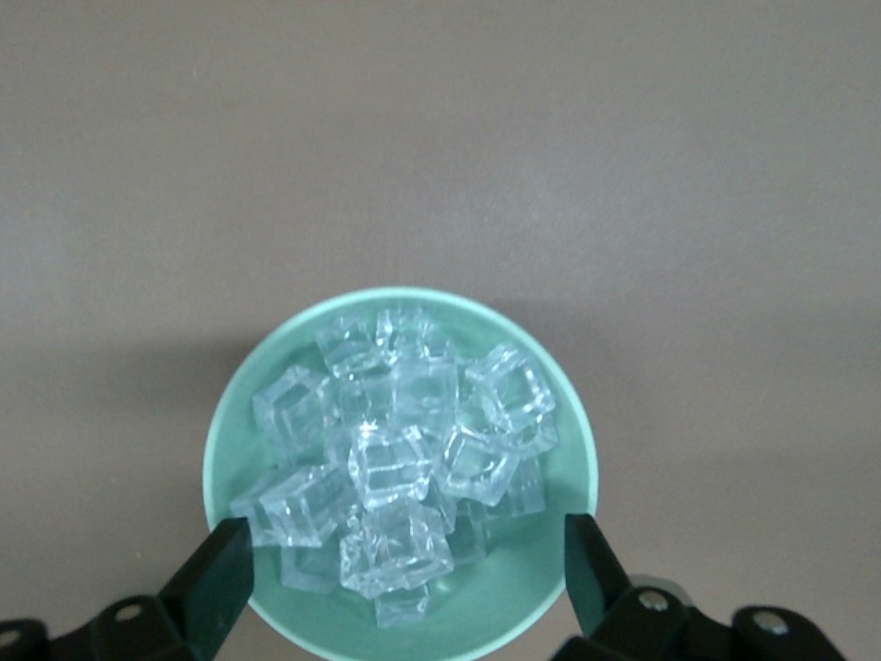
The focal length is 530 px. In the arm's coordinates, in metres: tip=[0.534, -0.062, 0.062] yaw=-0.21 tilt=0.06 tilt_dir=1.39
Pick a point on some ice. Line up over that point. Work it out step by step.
Ice: at (399, 475)
Spot straight below the gripper: (413, 493)
Gap right in the picture ≈ -0.004 m
Gap up in the picture ≈ 0.006 m
Picture right, in the arm's axes = (cos(yaw), sin(yaw)) = (cos(-0.21), sin(-0.21)) = (0.978, -0.208)
Picture up, in the arm's axes = (-sin(yaw), cos(yaw)) = (0.208, 0.978)
Move = gap right × picture right + gap up × picture up = -0.004 × (0.978, -0.208) + 0.006 × (0.208, 0.978) = (-0.003, 0.007) m
Goal = tip + move = (0.534, -0.062) + (-0.003, 0.007) = (0.531, -0.055) m
Length of the move = √((-0.003)² + 0.007²) = 0.008 m
Already lined up (within 0.02 m)? 0.008 < 0.02, so yes
